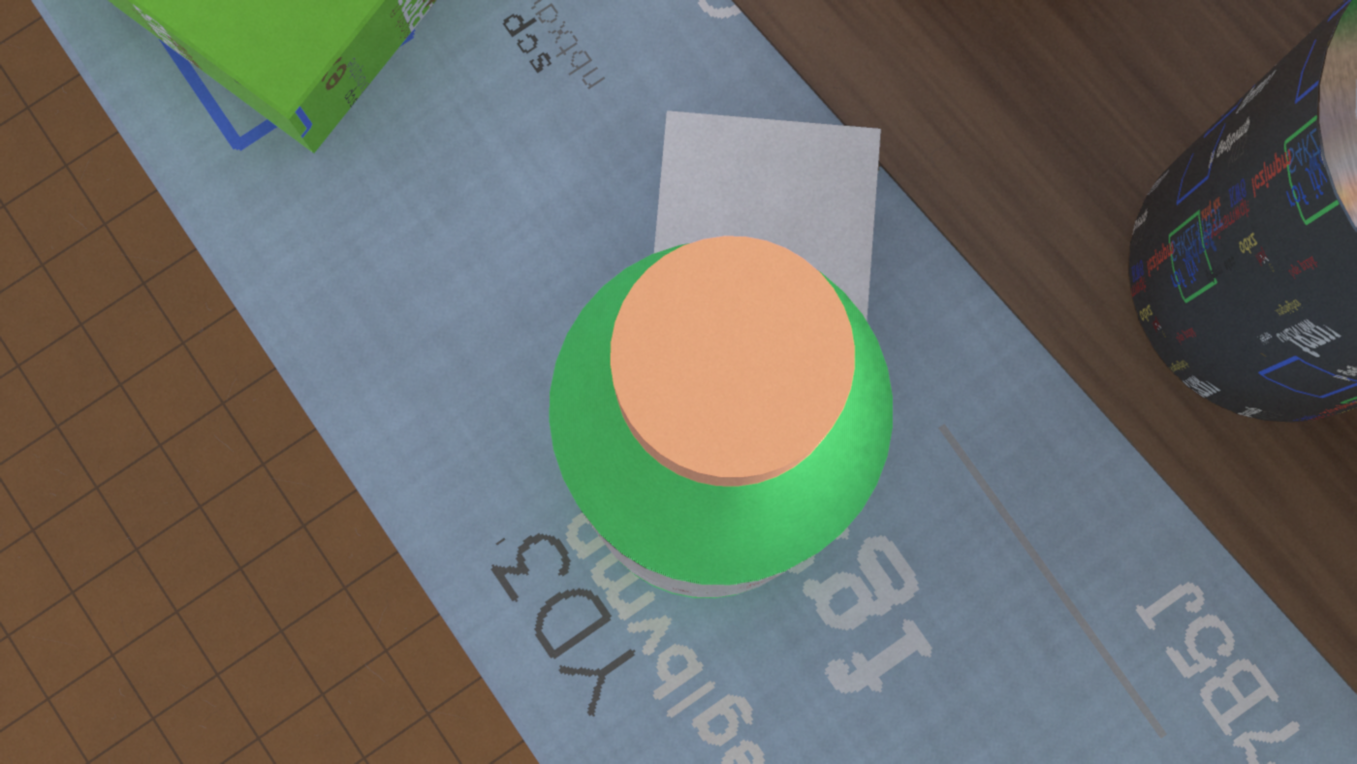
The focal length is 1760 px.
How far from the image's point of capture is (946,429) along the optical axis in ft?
1.257

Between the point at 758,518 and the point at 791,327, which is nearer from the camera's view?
the point at 791,327

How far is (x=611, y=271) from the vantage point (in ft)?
1.272

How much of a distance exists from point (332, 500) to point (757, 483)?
979 millimetres

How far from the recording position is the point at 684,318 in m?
0.216

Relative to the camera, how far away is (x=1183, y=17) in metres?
0.394

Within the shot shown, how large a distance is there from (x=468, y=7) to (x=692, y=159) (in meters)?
0.070

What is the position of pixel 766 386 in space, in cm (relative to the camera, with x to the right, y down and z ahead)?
(1.1, 0.1, 21.5)

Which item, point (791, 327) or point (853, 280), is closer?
point (791, 327)

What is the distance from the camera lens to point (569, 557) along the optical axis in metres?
0.379

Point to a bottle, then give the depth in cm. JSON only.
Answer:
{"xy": [720, 414], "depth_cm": 21.5}

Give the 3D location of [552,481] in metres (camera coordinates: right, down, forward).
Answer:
(-0.027, 0.022, 0.381)

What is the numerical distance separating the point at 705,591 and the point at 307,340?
0.118 meters

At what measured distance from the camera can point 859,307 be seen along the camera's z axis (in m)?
0.362

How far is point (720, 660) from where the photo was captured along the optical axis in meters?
0.376

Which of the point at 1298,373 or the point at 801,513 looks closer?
the point at 801,513

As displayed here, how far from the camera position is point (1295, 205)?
0.930 feet
